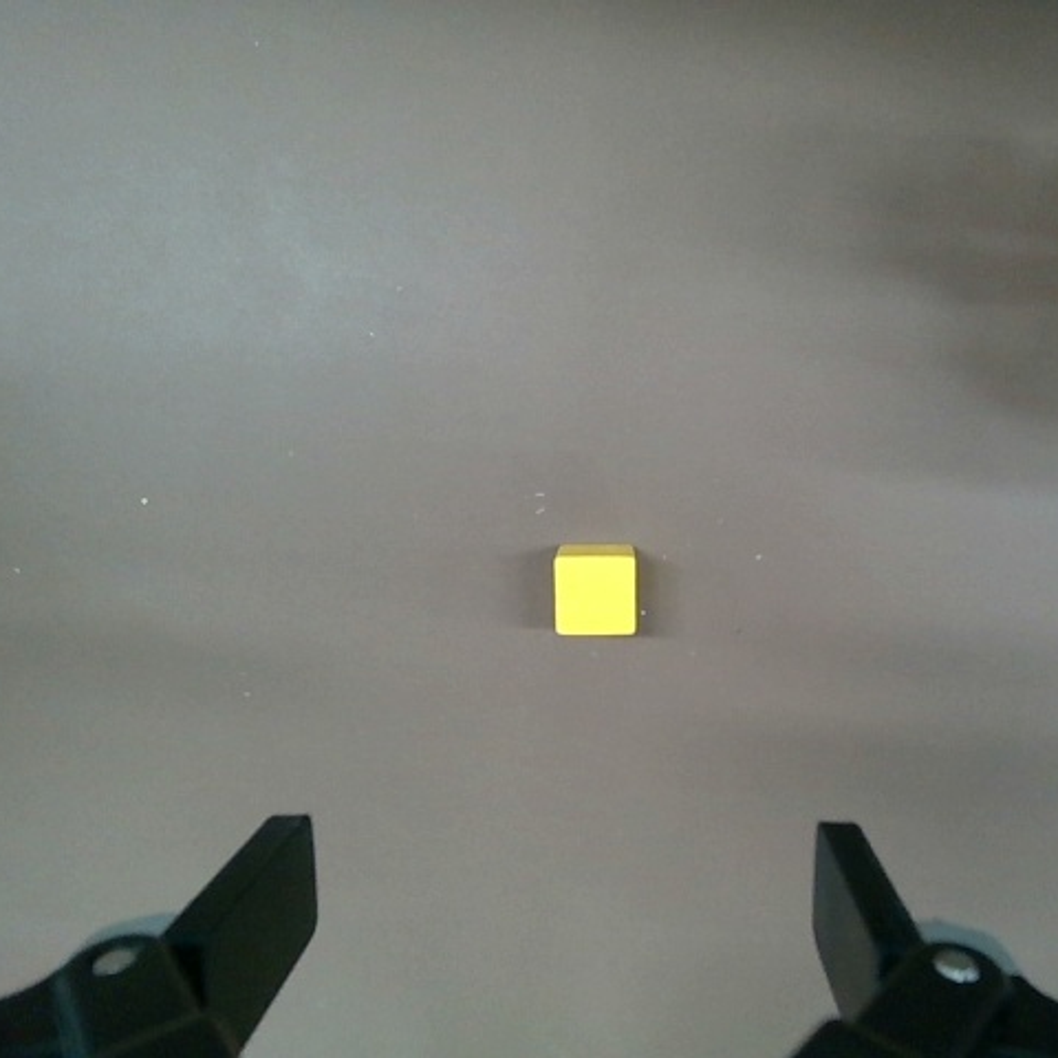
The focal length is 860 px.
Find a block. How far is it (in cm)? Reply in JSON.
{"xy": [596, 574], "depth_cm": 52.2}
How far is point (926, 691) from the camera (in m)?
0.585
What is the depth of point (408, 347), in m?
0.553
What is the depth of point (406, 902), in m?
0.612
